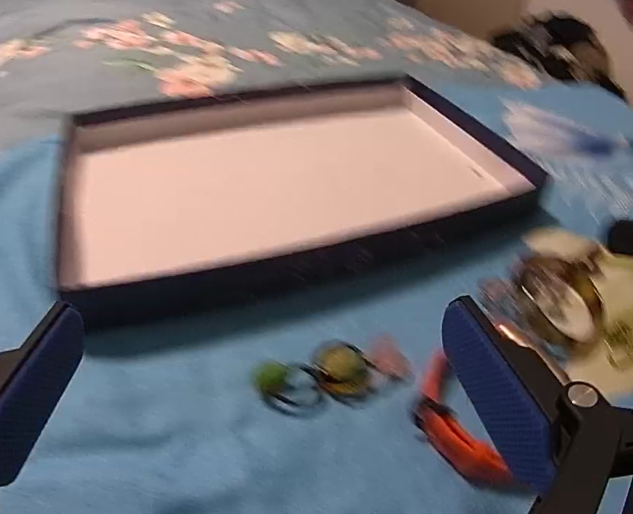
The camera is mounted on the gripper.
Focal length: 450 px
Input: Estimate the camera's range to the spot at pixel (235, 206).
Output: 26.7 cm
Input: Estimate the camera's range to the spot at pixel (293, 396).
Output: 17.9 cm
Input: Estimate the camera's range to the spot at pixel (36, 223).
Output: 23.4 cm
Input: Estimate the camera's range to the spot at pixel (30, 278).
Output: 20.3 cm
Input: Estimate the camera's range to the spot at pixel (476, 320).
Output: 10.3 cm
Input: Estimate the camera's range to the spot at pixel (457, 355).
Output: 10.9 cm
